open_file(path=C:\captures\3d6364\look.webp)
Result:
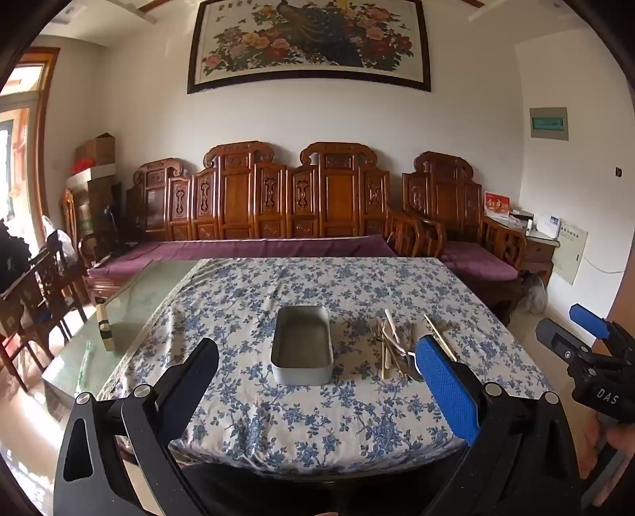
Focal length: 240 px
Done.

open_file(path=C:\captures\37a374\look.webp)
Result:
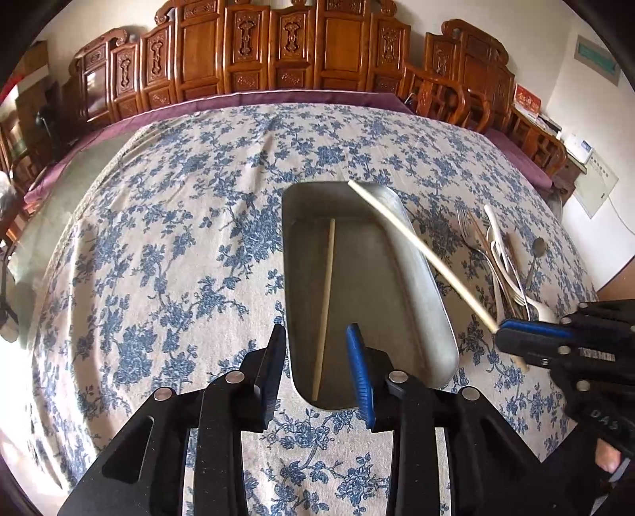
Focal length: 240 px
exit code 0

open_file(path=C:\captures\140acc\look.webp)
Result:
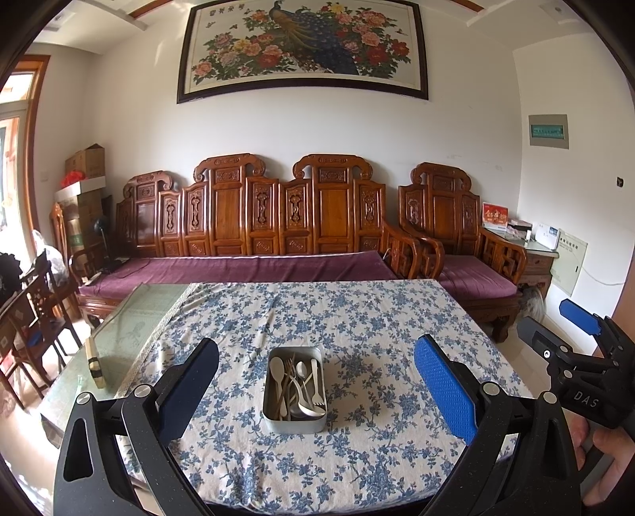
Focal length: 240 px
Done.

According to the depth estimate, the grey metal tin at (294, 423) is 38cm from the camera.
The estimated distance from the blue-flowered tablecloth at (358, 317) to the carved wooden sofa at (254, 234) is 104cm.
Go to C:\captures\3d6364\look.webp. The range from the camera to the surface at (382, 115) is 143cm.
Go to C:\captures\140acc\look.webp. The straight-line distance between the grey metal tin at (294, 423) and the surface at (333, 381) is 17cm.
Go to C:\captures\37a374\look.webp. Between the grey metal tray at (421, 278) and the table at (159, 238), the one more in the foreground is the grey metal tray.
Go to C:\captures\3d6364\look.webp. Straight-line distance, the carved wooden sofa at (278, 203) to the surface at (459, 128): 152cm.
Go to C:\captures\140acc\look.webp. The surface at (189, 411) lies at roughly 8cm from the camera.
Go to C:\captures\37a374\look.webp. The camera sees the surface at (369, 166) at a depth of 36cm.
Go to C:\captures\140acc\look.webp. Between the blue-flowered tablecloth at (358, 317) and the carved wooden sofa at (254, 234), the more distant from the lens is the carved wooden sofa.
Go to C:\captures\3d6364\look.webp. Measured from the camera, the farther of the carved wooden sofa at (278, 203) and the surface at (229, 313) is the carved wooden sofa at (278, 203).
